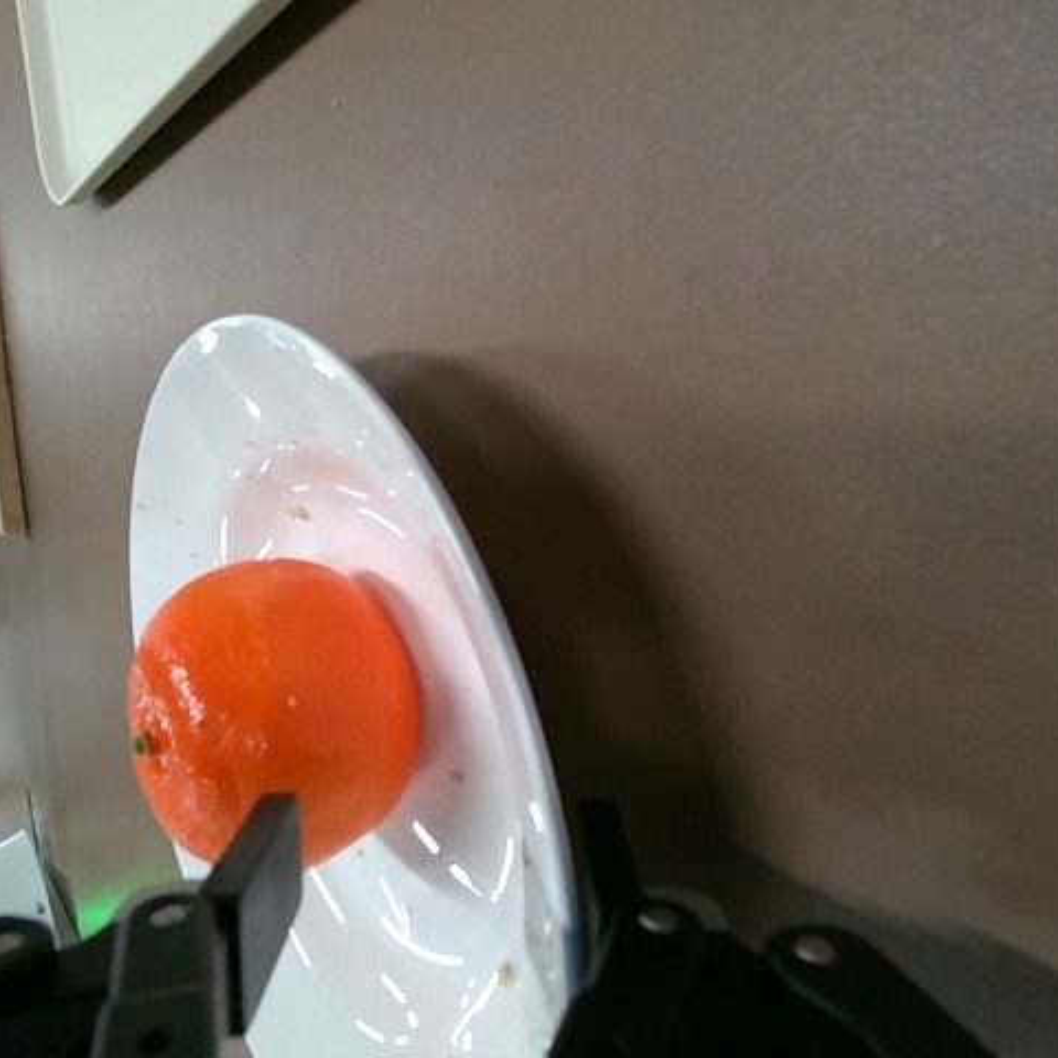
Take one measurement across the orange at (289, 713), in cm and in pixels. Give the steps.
Actual size ≈ 6.5 cm
Endpoints: (128, 713), (417, 713)
Size in pixels = 417 - 128 = 289 px
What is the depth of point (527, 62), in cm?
16.0
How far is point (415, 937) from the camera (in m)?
0.227
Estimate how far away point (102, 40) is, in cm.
33.9
